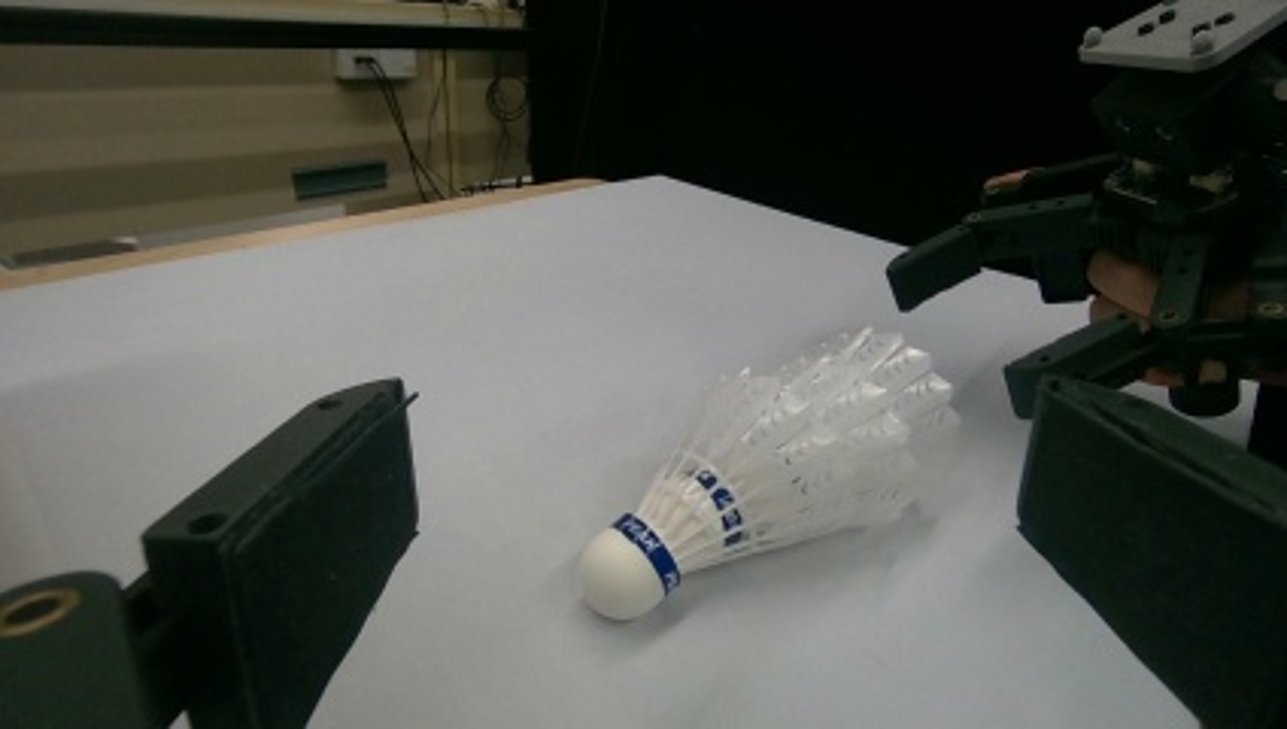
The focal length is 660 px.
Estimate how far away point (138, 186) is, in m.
1.213
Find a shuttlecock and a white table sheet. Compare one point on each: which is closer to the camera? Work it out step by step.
Shuttlecock: pixel (814, 444), depth: about 19.8 cm
White table sheet: pixel (560, 311), depth: about 37.7 cm
Depths: 19.8 < 37.7
Closer to the camera: shuttlecock
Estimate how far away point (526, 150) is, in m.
1.802
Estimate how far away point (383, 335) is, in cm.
33.7
